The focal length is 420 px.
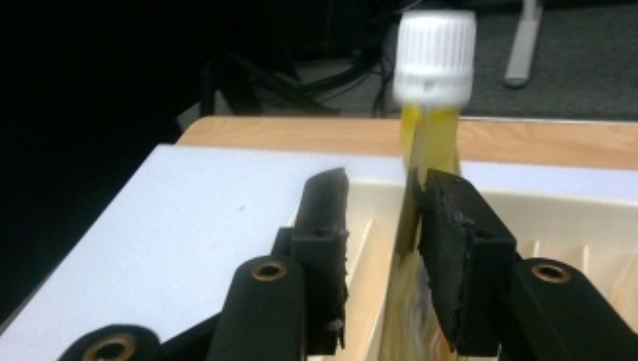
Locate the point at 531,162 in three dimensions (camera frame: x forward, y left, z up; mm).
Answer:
(375, -194, 16)

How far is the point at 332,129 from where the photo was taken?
497mm

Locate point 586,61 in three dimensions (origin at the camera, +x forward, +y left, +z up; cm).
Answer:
(131.9, -86.3, 38.4)

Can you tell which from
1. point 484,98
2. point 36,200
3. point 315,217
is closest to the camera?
point 315,217

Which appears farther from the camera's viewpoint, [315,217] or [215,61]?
[215,61]

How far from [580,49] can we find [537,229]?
1.433 metres

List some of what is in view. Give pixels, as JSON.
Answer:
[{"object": "yellow pouch", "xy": [428, 342]}, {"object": "white screw cap", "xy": [434, 57]}]

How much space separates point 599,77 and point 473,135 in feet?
3.707

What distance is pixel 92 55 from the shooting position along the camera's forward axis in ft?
3.463

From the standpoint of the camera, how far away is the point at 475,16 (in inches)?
66.65

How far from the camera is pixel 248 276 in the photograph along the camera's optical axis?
70 millimetres

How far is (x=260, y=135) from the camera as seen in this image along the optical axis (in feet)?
1.740

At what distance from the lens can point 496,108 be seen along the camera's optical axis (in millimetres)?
1303

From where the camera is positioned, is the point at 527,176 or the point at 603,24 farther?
the point at 603,24

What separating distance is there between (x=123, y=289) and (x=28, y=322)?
101mm

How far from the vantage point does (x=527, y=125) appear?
41.1cm

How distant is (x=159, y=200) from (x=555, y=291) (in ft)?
1.539

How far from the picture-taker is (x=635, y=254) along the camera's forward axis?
22.1cm
